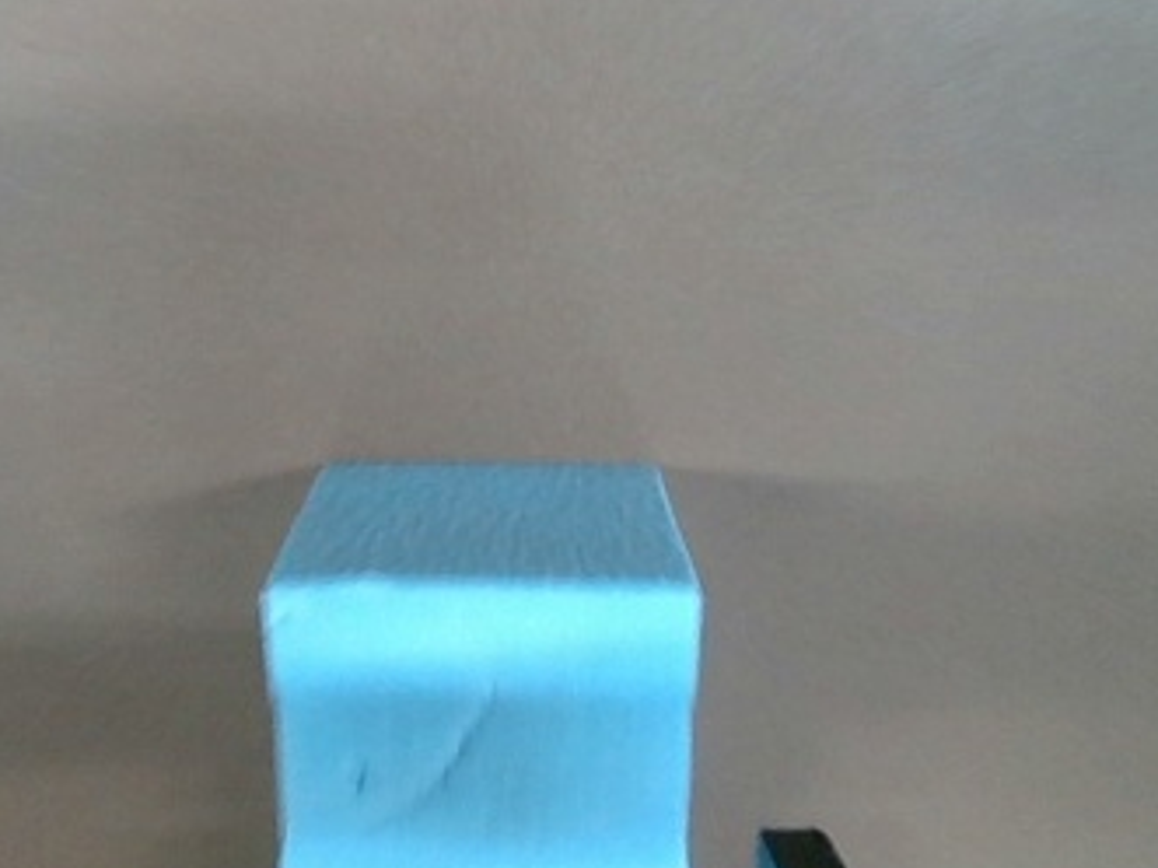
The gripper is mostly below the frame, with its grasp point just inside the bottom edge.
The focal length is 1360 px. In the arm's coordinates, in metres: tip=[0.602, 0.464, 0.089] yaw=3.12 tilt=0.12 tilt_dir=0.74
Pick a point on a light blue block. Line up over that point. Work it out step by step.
Light blue block: at (484, 834)
Going straight down, the gripper lands at: (384, 763)
Gap right in the image ≈ 0.013 m
Gap up in the image ≈ -0.012 m
Image right, in the arm's axes = (cos(yaw), sin(yaw)) = (cos(3.12), sin(3.12)) = (-1.000, 0.022)
Image up, in the arm's axes = (-sin(yaw), cos(yaw)) = (-0.022, -1.000)
Move = gap right · image right + gap up · image up = 0.013 · (-1.000, 0.022) + (-0.012) · (-0.022, -1.000) = (-0.013, 0.012) m
Target = tip + move = (0.602, 0.464) + (-0.013, 0.012) = (0.589, 0.476) m
Length of the move = √((-0.013)² + 0.012²) = 0.018 m
Lined up before moving (within 0.02 m)? 0.018 < 0.02, so yes
